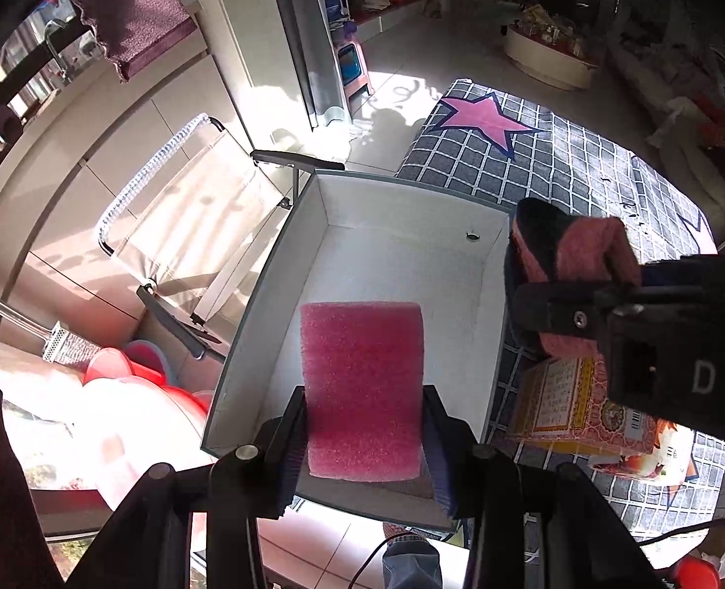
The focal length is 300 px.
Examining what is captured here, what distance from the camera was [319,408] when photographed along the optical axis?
0.101 meters

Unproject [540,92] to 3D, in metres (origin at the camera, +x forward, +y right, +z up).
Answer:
(1.501, 1.234, 1.458)

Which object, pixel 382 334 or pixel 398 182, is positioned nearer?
pixel 382 334

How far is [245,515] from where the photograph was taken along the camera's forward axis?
0.161 ft

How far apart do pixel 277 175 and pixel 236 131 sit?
0.288 meters

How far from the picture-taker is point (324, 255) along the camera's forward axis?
1.189ft

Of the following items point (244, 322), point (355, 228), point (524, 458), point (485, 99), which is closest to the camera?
point (244, 322)

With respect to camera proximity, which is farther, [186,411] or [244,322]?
[186,411]

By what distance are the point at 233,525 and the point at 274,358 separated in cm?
26.9

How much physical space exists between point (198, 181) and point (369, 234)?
1.644ft

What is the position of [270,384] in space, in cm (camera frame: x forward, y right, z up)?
(30.3, -9.8, -9.5)

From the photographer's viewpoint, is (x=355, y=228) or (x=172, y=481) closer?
(x=172, y=481)

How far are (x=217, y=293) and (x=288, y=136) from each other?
34.28 inches

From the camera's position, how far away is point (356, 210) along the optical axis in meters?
0.342

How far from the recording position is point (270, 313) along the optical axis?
27.4cm

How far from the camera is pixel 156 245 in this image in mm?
562

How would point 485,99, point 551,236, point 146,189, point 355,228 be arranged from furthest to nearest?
point 146,189 → point 485,99 → point 355,228 → point 551,236

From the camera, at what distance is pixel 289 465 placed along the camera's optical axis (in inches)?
2.91

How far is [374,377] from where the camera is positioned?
10.1 centimetres

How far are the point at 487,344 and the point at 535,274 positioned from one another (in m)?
0.158

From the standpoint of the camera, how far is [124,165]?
655 millimetres

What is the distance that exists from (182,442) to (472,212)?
0.575 meters

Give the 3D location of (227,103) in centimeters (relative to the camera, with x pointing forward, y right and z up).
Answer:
(93.2, -52.5, 76.4)
